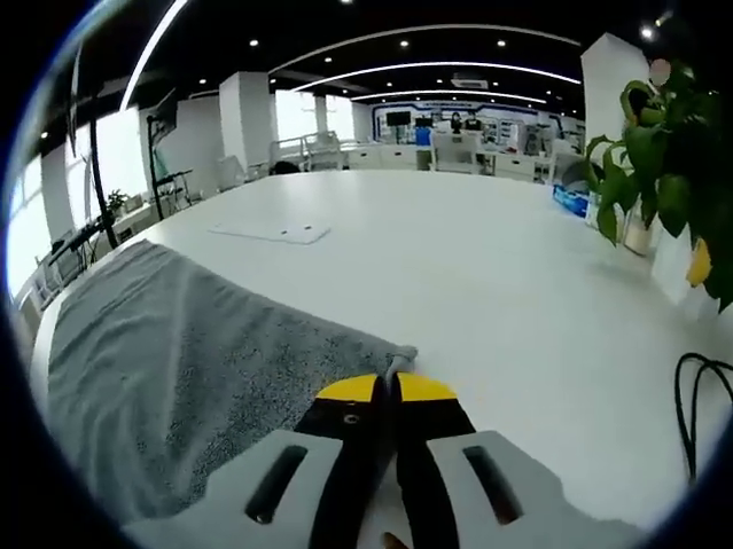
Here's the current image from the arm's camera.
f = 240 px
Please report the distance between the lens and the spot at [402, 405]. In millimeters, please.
About 82 mm.
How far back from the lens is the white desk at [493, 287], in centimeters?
Looks like 19 cm.
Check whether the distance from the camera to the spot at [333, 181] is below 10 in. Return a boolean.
False
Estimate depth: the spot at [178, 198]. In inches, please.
The spot at [178, 198] sits about 70 in away.
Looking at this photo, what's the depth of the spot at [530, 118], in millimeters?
Roughly 4416 mm.
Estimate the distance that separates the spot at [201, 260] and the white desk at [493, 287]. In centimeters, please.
Around 35 cm, point to point.
